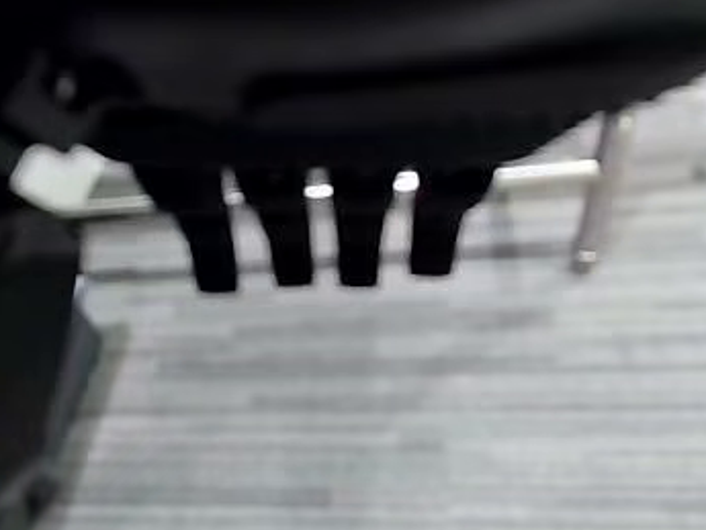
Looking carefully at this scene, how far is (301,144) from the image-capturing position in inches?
2.62

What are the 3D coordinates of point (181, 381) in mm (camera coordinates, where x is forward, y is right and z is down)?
(816, -231, 157)

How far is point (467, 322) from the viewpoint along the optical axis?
76.9cm

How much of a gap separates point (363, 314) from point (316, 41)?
30.29 inches

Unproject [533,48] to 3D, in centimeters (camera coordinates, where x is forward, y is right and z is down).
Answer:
(5.4, 1.5, -1.8)

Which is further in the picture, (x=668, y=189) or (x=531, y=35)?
(x=668, y=189)

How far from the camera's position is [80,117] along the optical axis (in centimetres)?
6.3

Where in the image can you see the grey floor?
(557,481)

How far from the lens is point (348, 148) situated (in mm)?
68

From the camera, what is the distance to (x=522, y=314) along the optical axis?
75.8 cm

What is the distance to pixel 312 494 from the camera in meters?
0.668

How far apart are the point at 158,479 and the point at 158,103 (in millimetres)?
752

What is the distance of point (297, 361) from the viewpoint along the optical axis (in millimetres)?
794

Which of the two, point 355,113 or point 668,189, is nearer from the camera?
point 355,113

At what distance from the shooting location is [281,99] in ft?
0.196

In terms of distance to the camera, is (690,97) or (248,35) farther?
(690,97)

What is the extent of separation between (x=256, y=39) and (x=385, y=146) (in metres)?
0.019

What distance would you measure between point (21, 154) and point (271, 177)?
0.130 ft
